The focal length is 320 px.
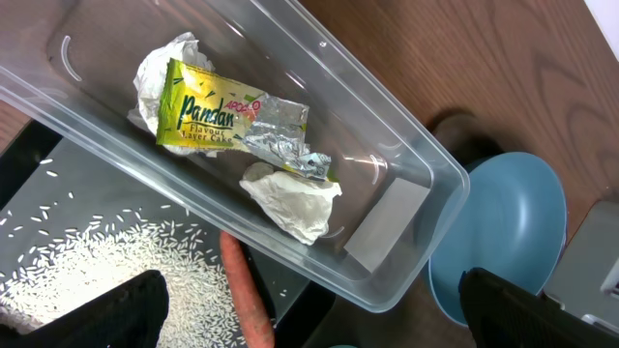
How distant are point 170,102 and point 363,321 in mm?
304

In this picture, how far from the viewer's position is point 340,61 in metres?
0.21

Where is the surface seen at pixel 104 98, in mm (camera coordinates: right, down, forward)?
(-158, -59, 239)

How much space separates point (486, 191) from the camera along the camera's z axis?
0.38 meters

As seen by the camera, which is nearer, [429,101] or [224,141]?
[224,141]

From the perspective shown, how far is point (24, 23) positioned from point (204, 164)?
153 mm

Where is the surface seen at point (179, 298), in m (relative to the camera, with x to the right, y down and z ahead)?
(-0.118, 0.111, 0.280)

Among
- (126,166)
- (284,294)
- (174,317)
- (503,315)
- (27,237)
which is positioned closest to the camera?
(503,315)

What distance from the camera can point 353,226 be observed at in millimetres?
331

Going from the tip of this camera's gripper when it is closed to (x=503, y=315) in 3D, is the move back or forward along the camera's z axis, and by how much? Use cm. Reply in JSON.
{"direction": "back", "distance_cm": 1.9}

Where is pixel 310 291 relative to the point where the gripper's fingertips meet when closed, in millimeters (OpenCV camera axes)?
(0, 85, 224)

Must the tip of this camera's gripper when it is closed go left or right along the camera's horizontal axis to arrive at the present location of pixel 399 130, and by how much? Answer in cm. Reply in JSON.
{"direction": "right", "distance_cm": 7.0}

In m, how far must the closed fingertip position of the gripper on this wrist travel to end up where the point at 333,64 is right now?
0.16

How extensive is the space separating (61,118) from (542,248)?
19.33 inches

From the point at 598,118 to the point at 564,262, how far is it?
214 mm

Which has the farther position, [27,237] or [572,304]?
[572,304]

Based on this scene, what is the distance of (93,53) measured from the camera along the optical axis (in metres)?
0.23

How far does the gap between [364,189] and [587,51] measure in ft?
1.21

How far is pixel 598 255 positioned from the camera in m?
0.43

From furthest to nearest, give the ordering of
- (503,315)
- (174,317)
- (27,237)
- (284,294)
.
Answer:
1. (284,294)
2. (174,317)
3. (27,237)
4. (503,315)

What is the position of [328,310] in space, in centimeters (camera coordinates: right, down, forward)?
(1.8, 14.3, 32.8)

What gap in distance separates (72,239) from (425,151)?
28.7 centimetres

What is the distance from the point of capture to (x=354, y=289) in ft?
0.79

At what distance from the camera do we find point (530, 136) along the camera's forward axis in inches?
15.91

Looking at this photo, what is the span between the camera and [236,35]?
10.31 inches

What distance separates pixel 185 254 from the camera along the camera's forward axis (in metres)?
0.28

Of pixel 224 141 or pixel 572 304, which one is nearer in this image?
pixel 224 141
